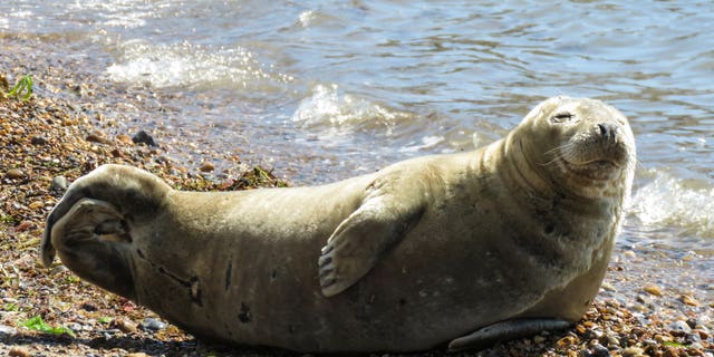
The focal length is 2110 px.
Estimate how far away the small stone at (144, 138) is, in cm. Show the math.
Edges: (131, 139), (157, 144)
Physical size ~ 21.6 cm
Apparent size = sqrt((157 - 131)**2 + (144 - 139)**2) = 26 px
Distance from the camera = focal length * physical size / apparent size = 2110 * 21.6 / 26 = 1752.9 cm
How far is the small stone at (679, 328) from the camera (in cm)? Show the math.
Edges: (669, 328), (691, 328)
Physical size ~ 11.0 cm
Apparent size = 691 - 669 = 22 px
Distance from the camera = focal length * physical size / apparent size = 2110 * 11.0 / 22 = 1055.0 cm
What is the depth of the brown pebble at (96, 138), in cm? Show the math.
Edges: (85, 138), (110, 142)
Physical size ~ 19.6 cm
Apparent size = sqrt((110 - 85)**2 + (142 - 138)**2) = 25 px
Distance from the camera = focal length * physical size / apparent size = 2110 * 19.6 / 25 = 1654.2 cm
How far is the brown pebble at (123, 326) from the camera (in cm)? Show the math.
Edges: (112, 319), (136, 331)
Physical size ~ 12.9 cm
Apparent size = sqrt((136 - 112)**2 + (331 - 319)**2) = 27 px
Distance from the camera = focal length * physical size / apparent size = 2110 * 12.9 / 27 = 1008.1 cm
